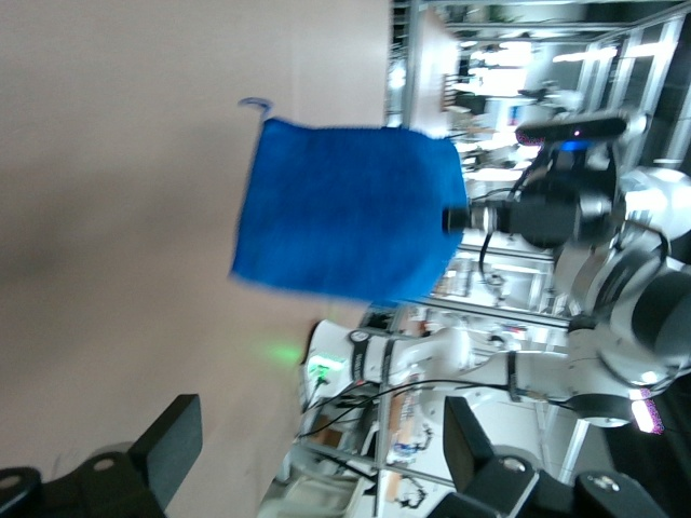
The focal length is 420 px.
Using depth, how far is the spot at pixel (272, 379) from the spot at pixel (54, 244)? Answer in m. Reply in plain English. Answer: Looks like 0.556 meters.
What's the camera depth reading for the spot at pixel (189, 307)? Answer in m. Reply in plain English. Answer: It's roughly 0.552 meters from the lens.
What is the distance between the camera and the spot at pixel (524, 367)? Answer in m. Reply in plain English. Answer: 0.837 meters.
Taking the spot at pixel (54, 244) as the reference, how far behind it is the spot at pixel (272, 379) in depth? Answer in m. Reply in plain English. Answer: The spot at pixel (272, 379) sits 0.486 meters further back.
